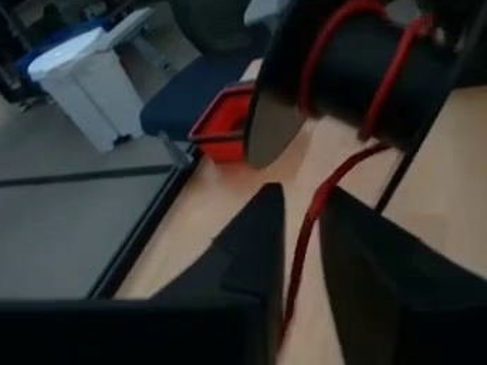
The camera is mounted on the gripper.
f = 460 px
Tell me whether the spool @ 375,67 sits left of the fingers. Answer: no
